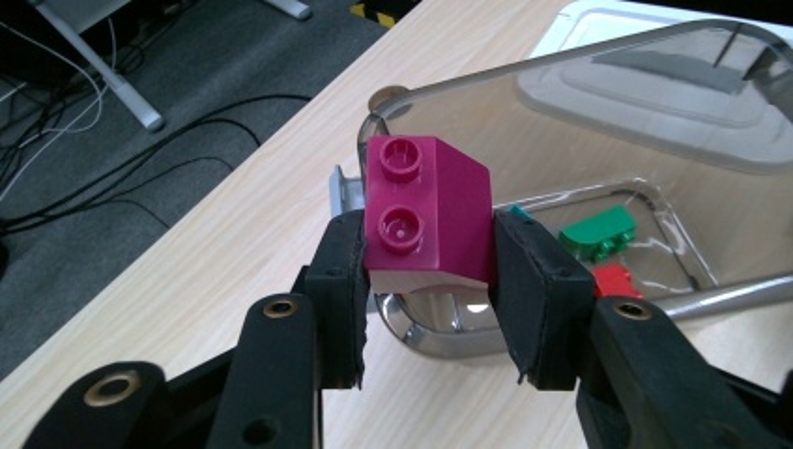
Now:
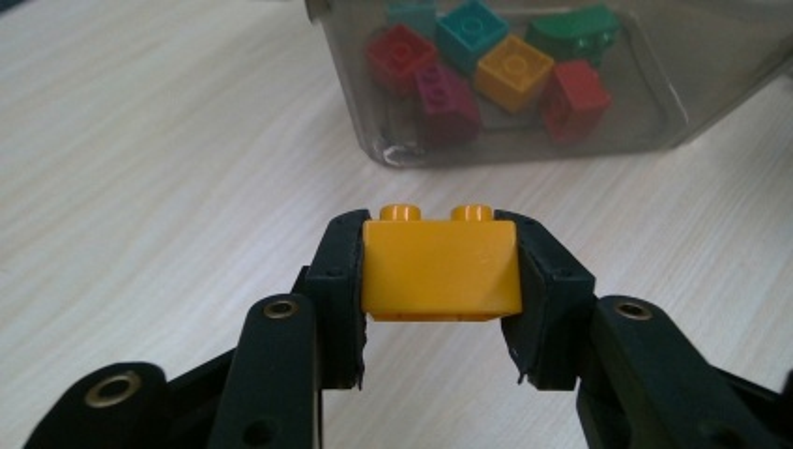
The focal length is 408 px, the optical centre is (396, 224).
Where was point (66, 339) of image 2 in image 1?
out of view
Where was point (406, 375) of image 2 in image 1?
out of view
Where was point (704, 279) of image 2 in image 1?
out of view
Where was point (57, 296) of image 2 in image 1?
out of view
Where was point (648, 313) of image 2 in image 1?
on the gripper
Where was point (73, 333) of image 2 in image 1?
out of view
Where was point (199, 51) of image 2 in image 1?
[299, 262]
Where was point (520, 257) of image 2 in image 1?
on the gripper
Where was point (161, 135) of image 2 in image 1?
hidden
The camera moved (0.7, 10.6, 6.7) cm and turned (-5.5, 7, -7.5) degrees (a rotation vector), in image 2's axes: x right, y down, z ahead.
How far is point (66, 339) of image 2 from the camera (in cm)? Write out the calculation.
Match in image 1: out of view, so can't triangulate
Estimated depth ≈ 19.7 cm
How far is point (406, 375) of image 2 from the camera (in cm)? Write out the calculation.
Match in image 1: out of view, so can't triangulate
Estimated depth ≈ 18.6 cm
